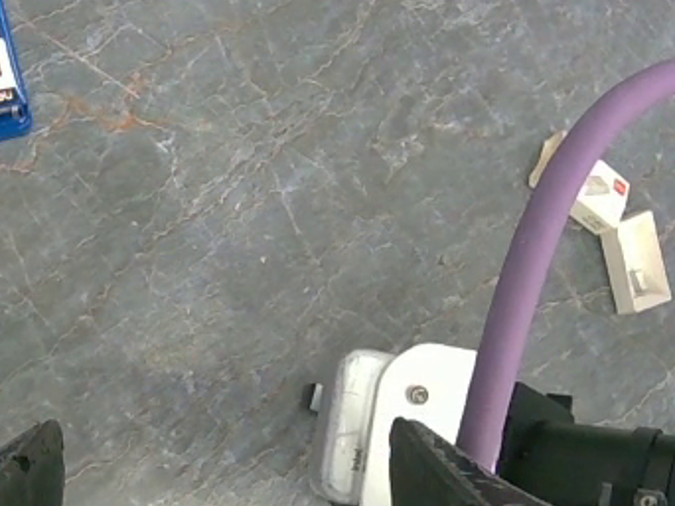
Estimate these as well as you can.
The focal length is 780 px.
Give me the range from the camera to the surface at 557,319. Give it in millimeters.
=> ~445 mm.
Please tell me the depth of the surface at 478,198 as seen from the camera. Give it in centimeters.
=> ~43.1 cm.
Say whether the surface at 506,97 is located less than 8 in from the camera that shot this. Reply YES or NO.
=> NO.
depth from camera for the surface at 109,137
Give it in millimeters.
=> ~338 mm.
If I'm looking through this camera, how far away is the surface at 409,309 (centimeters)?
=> ~40.0 cm.
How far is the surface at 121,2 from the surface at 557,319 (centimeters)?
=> ~28.1 cm.
